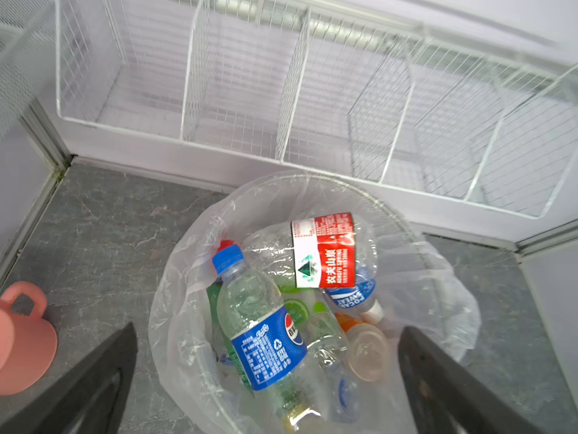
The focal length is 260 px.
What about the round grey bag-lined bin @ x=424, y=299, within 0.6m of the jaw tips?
yes
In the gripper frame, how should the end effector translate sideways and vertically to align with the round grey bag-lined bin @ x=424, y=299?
right by 0.177m, down by 0.133m
